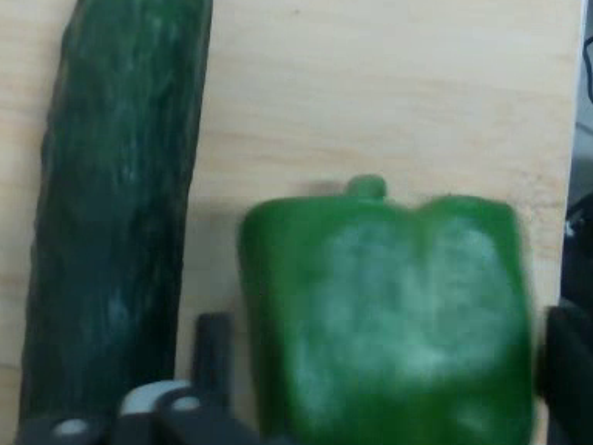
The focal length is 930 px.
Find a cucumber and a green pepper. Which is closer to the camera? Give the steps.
Cucumber: at (119, 167), depth: about 23.3 cm
Green pepper: at (389, 340), depth: about 18.3 cm
Depths: 18.3 < 23.3
Closer to the camera: green pepper
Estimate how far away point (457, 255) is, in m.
0.19
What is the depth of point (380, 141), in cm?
27.5
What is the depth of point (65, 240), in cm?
23.0
